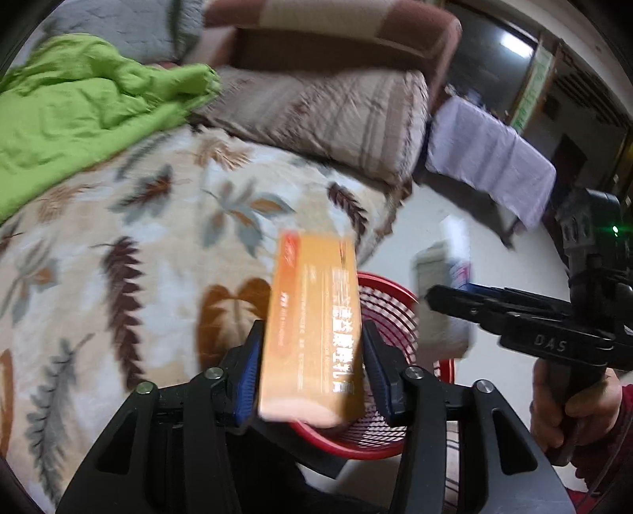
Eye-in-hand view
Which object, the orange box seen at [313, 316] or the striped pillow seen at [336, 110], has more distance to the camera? The striped pillow
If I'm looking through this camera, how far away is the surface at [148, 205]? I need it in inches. 12 in
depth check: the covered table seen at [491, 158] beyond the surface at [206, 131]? Yes
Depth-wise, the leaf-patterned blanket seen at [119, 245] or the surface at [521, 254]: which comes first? The leaf-patterned blanket seen at [119, 245]
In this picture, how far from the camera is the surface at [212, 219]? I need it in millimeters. 303 mm
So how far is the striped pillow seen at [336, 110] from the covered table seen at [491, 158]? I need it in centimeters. 148 cm
